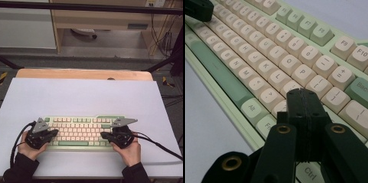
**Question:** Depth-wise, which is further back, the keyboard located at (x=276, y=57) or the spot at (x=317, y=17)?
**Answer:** the spot at (x=317, y=17)

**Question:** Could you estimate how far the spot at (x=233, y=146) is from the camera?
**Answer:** 16 centimeters

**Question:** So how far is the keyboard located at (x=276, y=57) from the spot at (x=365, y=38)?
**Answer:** 12 centimeters

